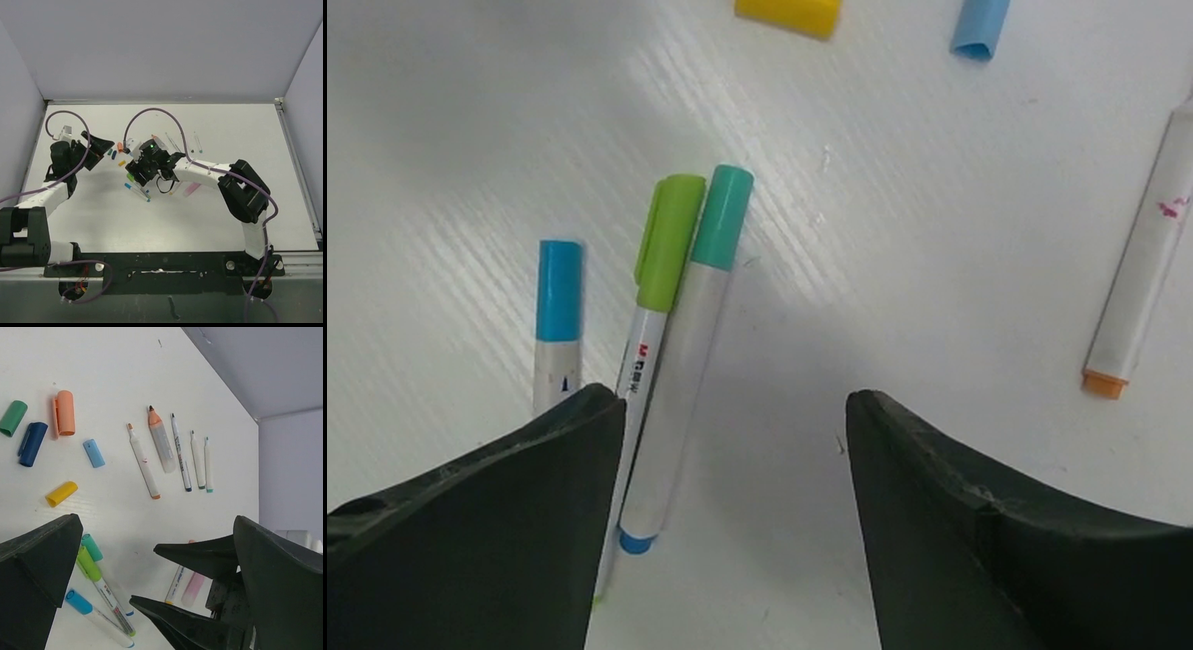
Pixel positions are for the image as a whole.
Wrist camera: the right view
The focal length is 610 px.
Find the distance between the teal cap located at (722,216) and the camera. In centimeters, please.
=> Approx. 18.2 centimeters
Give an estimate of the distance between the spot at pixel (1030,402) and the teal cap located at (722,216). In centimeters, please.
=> Approx. 11.5 centimeters
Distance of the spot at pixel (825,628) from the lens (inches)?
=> Approx. 8.0 inches
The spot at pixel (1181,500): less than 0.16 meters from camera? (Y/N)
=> N
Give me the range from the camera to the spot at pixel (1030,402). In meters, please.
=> Approx. 0.198 meters
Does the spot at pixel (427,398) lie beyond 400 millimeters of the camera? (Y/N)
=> N
